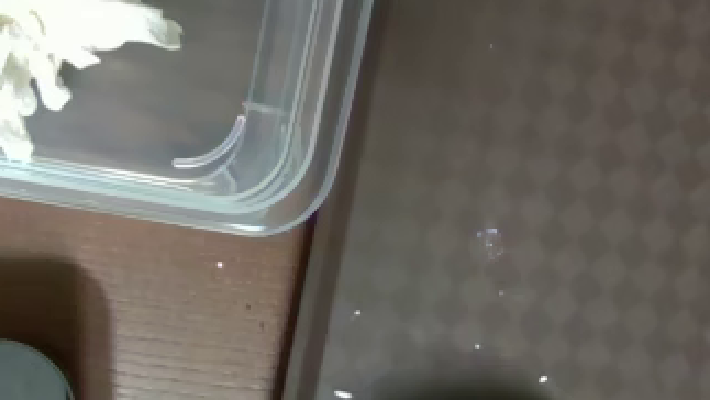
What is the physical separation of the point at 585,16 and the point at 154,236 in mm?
191

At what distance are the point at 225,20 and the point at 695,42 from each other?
0.192 m

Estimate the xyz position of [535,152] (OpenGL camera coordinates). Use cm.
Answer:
(7.0, 1.9, -29.5)

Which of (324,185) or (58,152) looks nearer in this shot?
(324,185)

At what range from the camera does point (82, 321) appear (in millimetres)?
257

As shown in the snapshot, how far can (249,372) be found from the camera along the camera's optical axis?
271 millimetres

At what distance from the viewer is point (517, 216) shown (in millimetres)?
293

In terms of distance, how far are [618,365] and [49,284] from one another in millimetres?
227

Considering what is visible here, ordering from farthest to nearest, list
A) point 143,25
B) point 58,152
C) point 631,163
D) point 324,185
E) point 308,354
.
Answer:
1. point 631,163
2. point 308,354
3. point 58,152
4. point 143,25
5. point 324,185

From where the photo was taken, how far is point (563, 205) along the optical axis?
0.297 meters

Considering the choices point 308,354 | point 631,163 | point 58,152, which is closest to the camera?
point 58,152

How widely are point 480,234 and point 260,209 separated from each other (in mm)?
141

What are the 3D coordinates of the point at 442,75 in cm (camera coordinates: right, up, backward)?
(3.3, 4.8, -28.6)

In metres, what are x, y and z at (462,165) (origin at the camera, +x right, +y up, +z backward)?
(0.041, 0.013, -0.288)

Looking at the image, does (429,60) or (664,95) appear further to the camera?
(664,95)

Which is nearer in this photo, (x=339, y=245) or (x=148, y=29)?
(x=148, y=29)

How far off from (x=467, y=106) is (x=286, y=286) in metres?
0.100

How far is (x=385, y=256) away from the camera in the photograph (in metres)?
0.281

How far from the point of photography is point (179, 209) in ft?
0.842

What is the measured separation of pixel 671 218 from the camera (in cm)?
30.8

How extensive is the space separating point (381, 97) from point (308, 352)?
102mm

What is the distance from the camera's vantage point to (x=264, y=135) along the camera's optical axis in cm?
26.9

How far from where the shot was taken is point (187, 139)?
263 millimetres
